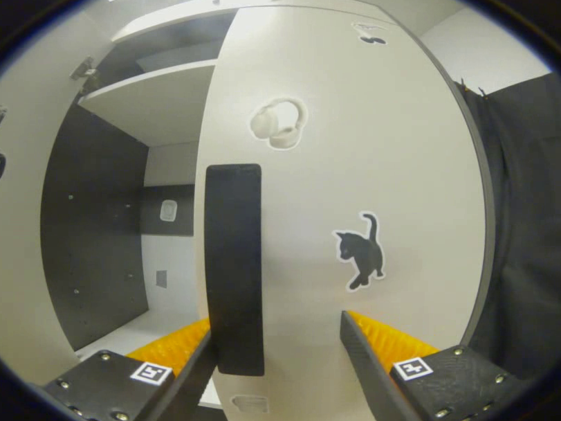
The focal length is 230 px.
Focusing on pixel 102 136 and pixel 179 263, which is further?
pixel 179 263

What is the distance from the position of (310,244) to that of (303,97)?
0.415ft

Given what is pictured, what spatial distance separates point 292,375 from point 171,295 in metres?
0.38

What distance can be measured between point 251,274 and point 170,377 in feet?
0.23

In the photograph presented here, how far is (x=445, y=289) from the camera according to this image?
0.14 meters

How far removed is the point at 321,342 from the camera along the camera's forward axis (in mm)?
136

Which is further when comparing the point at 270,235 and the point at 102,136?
the point at 102,136

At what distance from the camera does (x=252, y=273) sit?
104 mm

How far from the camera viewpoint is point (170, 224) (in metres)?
0.43

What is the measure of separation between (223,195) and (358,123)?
0.12 m

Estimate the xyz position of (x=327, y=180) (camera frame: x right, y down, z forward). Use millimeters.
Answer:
(32, -23, 147)

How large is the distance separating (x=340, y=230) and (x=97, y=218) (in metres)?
0.38

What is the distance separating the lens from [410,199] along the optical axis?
0.481 feet

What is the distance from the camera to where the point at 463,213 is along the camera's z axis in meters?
0.15

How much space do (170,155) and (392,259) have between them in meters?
0.49

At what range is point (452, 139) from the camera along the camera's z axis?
0.500 ft

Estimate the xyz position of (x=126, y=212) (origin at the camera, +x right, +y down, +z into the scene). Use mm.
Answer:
(-313, -2, 371)

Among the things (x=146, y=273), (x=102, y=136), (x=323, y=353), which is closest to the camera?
(x=323, y=353)

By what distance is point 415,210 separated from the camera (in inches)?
5.74

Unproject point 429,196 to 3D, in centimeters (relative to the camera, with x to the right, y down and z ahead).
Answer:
(11.8, -1.4, 14.7)

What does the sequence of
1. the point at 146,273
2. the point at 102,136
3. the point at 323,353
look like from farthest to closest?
the point at 146,273 > the point at 102,136 > the point at 323,353

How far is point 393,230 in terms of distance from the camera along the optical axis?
0.14 meters

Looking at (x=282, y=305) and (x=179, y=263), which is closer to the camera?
(x=282, y=305)
